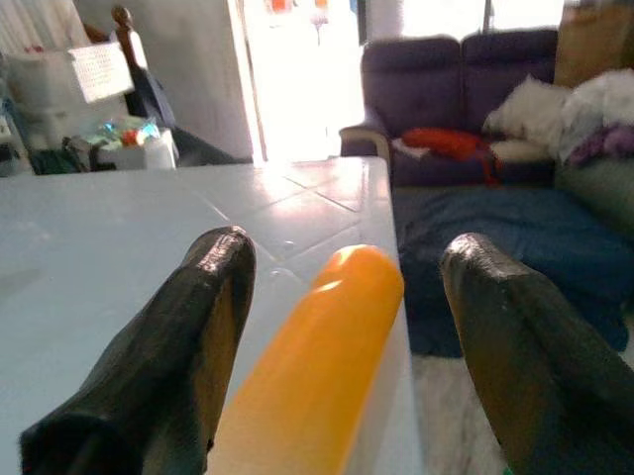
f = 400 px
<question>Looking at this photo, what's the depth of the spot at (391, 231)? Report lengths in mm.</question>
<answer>Maybe 364 mm.</answer>
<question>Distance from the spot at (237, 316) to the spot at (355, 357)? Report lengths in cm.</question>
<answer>Straight line: 11 cm.</answer>
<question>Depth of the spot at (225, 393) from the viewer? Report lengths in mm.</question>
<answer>Depth: 80 mm.</answer>
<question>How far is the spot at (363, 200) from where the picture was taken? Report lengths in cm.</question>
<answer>Estimated at 44 cm.</answer>
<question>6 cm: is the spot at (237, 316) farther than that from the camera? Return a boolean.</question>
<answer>true</answer>
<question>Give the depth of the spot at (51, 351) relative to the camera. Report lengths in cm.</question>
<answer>Around 25 cm.</answer>
